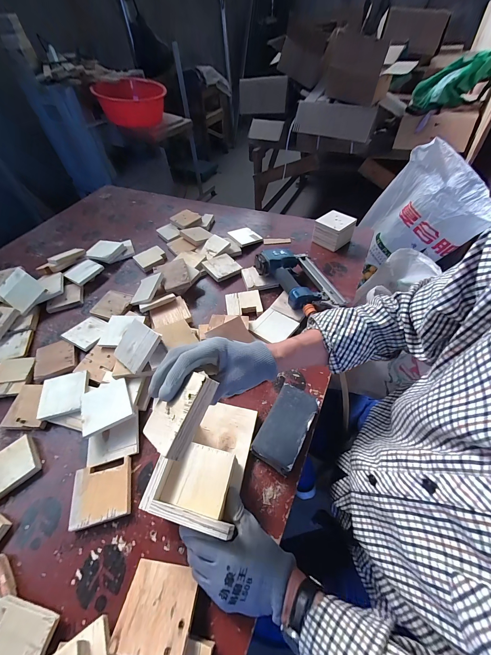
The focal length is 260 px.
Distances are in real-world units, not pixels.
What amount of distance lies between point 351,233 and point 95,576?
3.133 feet

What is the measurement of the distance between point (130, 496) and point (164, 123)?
1672 millimetres

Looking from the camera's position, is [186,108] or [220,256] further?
[186,108]

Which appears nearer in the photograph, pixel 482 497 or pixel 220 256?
pixel 482 497

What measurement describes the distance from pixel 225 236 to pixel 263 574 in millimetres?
830

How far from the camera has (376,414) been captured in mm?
435

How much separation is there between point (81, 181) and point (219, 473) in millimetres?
2055

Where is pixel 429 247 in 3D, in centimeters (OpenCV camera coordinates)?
(73.3, -31.7, 101.7)

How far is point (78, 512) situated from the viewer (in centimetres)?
40.6

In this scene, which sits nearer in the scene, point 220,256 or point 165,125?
point 220,256

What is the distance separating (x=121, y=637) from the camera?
12.04 inches

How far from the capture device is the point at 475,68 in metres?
1.105

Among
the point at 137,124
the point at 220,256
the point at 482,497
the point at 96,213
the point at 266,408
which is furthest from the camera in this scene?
the point at 137,124

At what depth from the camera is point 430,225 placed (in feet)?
3.201

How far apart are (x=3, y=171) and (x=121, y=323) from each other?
1.702 meters

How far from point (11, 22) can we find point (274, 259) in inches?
61.55

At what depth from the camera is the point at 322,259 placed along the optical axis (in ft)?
2.550

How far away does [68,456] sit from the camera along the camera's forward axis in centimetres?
47.7

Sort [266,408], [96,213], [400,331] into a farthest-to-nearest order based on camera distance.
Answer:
[96,213] → [266,408] → [400,331]

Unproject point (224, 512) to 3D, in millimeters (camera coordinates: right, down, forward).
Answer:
(-30, 261, 361)

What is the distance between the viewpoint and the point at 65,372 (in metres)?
0.569

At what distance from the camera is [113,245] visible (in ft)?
2.674

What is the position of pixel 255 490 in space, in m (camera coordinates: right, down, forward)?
(0.017, 0.269, 0.423)
